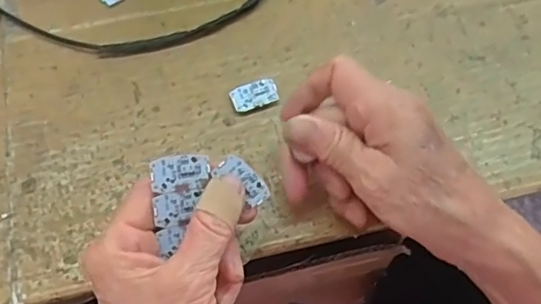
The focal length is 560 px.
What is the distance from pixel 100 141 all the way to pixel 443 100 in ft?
0.73

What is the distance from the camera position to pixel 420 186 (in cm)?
26.7

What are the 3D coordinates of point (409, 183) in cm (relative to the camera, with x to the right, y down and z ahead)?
(6.5, 1.5, 26.8)

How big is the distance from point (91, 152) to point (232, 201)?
0.12 meters

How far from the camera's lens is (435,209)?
266 millimetres

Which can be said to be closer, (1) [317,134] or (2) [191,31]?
(1) [317,134]

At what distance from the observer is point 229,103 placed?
35.9 centimetres

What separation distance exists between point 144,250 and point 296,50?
0.18 metres

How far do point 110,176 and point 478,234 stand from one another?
8.17 inches

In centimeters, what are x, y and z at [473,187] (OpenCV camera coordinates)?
(9.8, 1.7, 27.5)

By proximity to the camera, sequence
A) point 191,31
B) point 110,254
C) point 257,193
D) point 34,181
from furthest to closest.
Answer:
1. point 191,31
2. point 34,181
3. point 257,193
4. point 110,254

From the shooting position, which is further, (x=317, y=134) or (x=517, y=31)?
(x=517, y=31)

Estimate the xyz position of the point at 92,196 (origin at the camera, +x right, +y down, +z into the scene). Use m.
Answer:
(-0.107, 0.027, 0.330)

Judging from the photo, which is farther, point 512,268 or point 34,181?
point 34,181

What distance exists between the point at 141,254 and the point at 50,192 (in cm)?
10.1

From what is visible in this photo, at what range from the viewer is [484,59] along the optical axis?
38.5 centimetres

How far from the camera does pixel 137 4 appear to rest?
0.39 m

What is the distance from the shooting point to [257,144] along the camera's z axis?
0.35 m

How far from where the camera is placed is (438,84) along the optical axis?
1.228 ft

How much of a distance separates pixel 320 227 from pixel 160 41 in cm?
16.5

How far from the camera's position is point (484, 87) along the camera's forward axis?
0.38 metres

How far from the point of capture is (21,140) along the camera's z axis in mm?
341

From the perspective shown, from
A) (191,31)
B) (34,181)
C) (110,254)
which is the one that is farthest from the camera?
(191,31)
